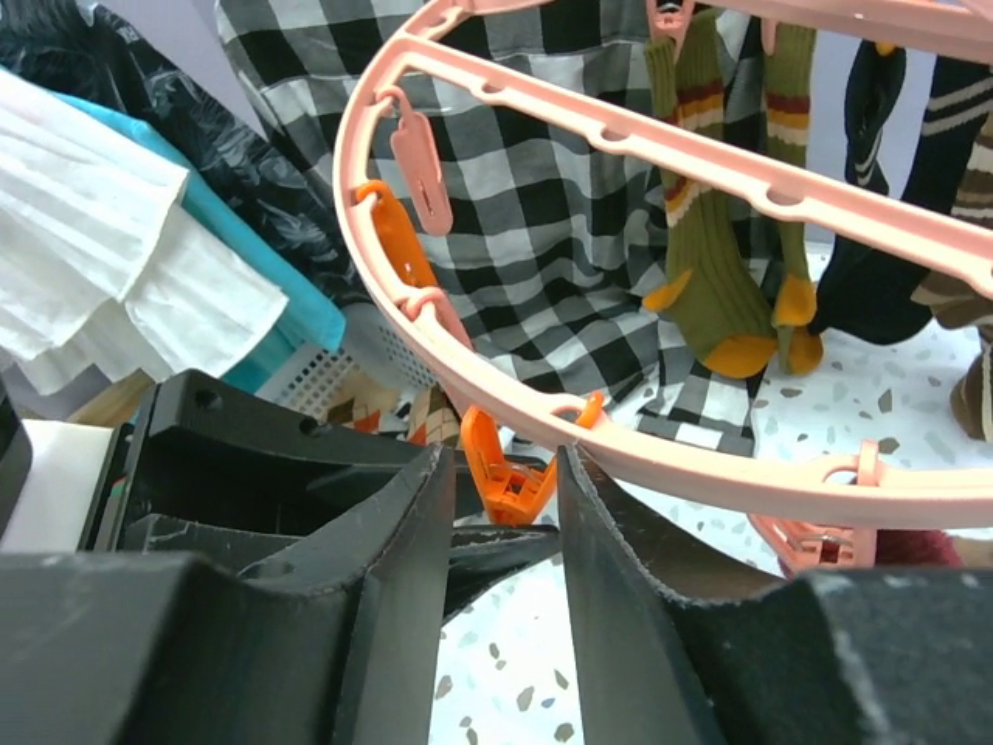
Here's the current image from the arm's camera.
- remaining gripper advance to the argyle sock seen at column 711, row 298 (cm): 28
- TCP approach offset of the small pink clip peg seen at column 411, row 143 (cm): 16
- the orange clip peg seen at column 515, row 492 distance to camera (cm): 20
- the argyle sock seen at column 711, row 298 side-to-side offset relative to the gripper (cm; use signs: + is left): -16
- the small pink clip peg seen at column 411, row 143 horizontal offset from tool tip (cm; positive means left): 4
